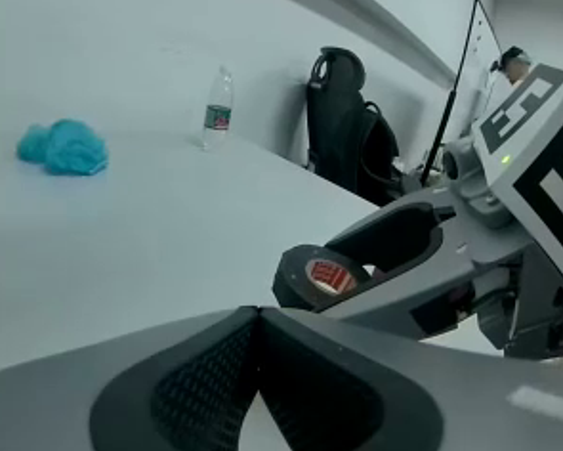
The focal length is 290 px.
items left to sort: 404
1. What's the distance from my viewpoint to the spot at (514, 266)? In cm, please.
12 cm.
2. what is distance of the roll near (319, 276) to the camera
In cm, please.
19 cm.
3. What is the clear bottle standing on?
On the white table.
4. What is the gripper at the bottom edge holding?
The gripper at the bottom edge isn't holding anything; its jaws look closed and empty.
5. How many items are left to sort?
There are 404 items left to sort.
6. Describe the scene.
A white table stands against a white wall, with a few things on it and a grey robotic gripper reaching in from the right. Black chairs are behind the table, and part of a person can be seen at the far right. The dark jaws of another gripper fill the bottom of the view.
